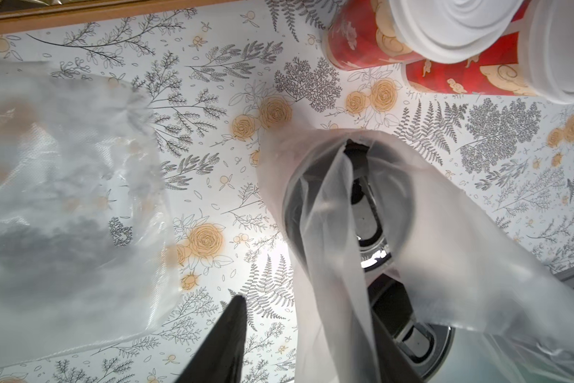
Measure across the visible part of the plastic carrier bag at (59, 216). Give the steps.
True size ≈ 30.1 cm
Endpoints: (59, 79), (59, 353)
Size in the image = 353 − 79 = 274 px
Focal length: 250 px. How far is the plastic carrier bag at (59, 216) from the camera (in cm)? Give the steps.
Depth = focal length × true size ÷ size in the image = 250 × 30.1 ÷ 274 = 27.5 cm
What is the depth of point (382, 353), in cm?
6.6
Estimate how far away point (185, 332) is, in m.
0.330
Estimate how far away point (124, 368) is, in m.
0.320
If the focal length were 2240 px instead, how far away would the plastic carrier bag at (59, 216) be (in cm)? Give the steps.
Depth = focal length × true size ÷ size in the image = 2240 × 30.1 ÷ 274 = 246.1 cm
